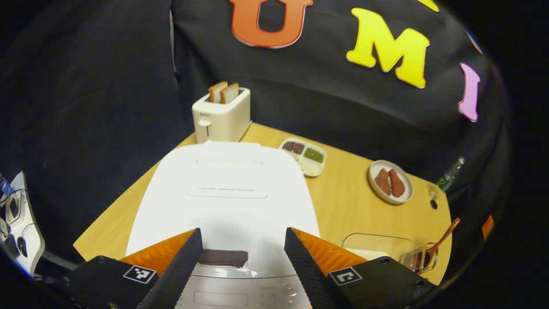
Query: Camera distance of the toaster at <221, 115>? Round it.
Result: approx. 16 inches
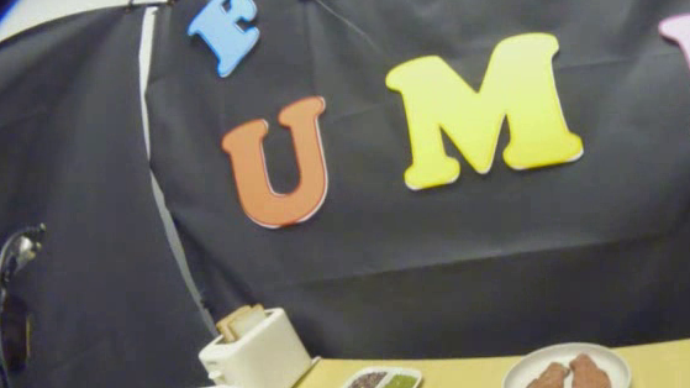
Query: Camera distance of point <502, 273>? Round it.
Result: approx. 28 inches
